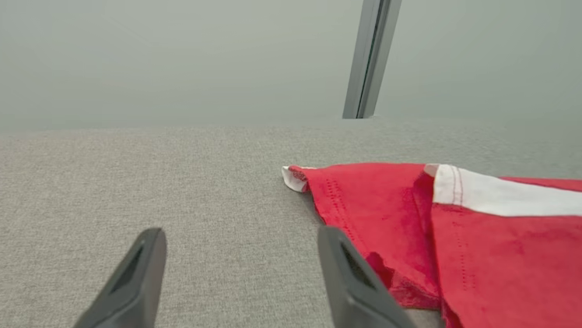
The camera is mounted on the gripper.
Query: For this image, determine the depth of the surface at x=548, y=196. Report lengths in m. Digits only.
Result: 0.240
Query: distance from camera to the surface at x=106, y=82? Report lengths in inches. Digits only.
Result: 25.5
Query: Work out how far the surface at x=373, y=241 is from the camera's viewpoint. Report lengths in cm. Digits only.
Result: 23.4
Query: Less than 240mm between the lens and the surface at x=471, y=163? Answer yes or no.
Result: No.
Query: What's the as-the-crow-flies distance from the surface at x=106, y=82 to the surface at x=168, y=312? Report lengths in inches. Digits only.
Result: 22.4
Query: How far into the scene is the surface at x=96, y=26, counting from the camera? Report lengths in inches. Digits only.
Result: 23.7
